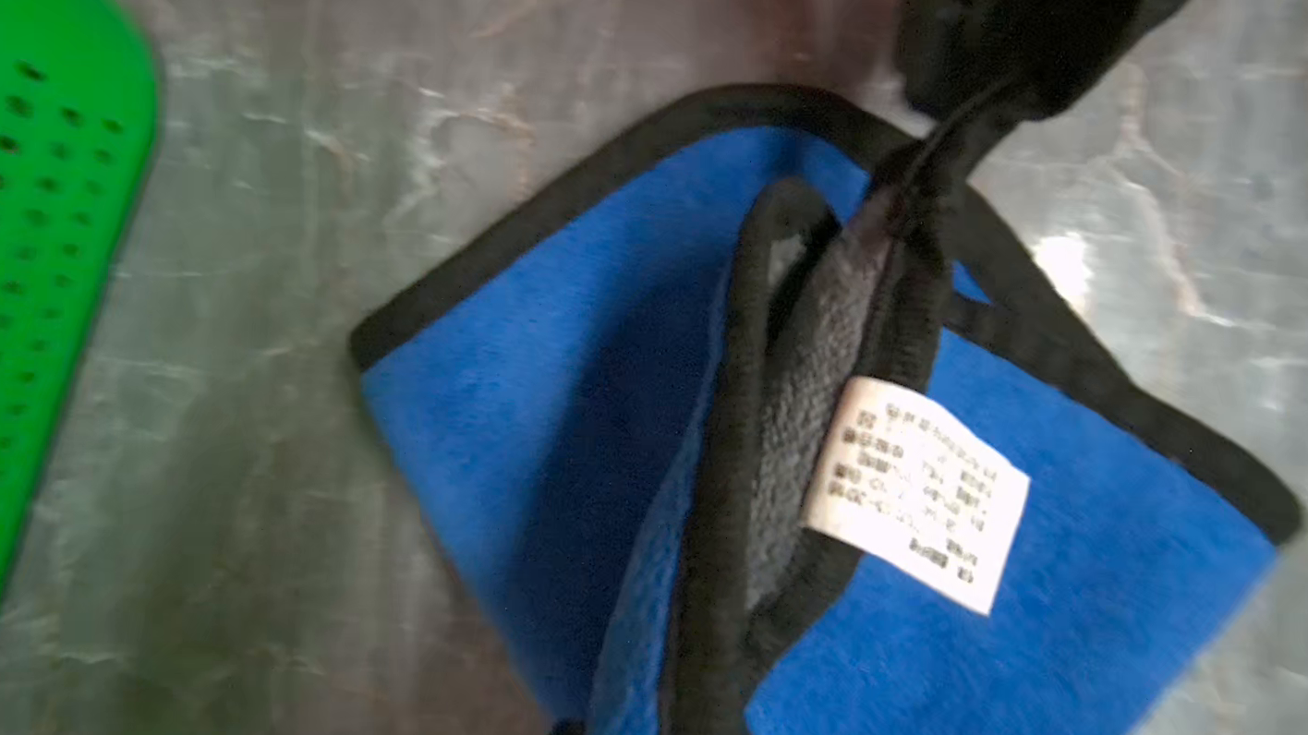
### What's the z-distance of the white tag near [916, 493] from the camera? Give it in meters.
approx. 0.107 m

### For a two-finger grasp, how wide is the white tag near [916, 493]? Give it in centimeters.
approx. 2.7 cm

